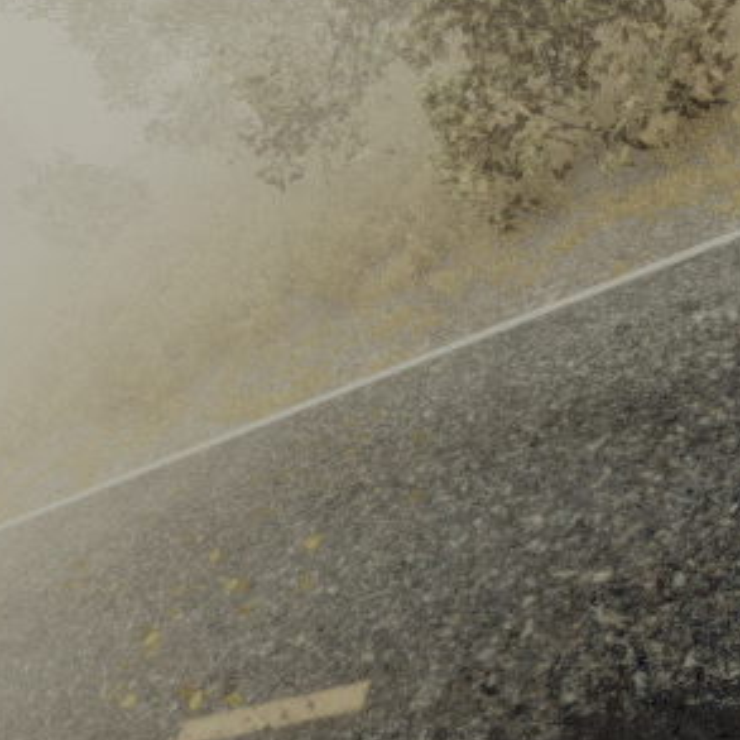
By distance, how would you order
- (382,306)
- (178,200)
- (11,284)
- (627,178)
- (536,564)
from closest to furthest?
(536,564) < (627,178) < (382,306) < (178,200) < (11,284)

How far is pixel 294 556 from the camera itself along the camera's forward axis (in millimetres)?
6523

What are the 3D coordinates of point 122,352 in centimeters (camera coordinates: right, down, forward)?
(-374, -32, 1334)

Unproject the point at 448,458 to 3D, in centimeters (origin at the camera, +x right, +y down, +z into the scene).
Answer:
(64, 67, 627)

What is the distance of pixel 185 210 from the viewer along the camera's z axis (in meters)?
19.7

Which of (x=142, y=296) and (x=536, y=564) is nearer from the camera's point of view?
(x=536, y=564)

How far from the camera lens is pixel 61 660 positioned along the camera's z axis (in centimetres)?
751

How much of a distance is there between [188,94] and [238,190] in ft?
9.15

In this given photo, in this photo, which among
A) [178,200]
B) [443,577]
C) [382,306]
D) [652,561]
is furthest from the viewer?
[178,200]

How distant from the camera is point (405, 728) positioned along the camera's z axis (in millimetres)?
4579

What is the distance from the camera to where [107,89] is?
2049 cm

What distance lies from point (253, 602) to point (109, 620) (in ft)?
6.07

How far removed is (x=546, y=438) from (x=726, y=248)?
2249mm

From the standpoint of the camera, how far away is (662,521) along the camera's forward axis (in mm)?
4469

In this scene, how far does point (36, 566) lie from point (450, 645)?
20.3 feet

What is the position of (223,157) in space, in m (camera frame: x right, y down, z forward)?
(-4.27, -6.49, 25.15)

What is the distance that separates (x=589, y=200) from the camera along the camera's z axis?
845 cm

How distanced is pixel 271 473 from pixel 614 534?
13.1 feet

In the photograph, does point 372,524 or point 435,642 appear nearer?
point 435,642

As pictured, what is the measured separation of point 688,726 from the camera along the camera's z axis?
355cm

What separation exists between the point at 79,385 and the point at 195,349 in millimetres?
3137

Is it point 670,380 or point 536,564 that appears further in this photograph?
point 670,380

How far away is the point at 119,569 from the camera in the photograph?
820cm
